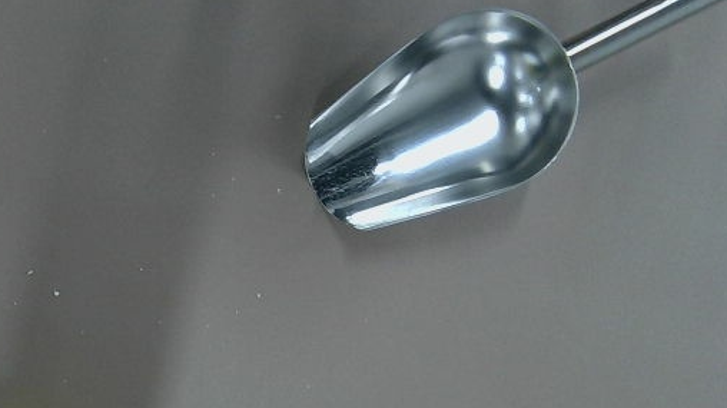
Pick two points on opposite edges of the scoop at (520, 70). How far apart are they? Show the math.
True size ≈ 8.2 cm
Edge pixels: (490, 10), (560, 150)
Apparent size = √((560 - 490)² + (150 - 10)²) = 157 px
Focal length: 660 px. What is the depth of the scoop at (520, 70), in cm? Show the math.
Distance = focal length × true size / apparent size = 660 × 8.2 / 157 = 34.5 cm
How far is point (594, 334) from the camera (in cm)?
39.3
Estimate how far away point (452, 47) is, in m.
0.359
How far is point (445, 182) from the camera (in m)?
0.371
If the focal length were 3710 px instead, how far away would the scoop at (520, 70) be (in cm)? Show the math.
Distance = focal length × true size / apparent size = 3710 × 8.2 / 157 = 193.8 cm
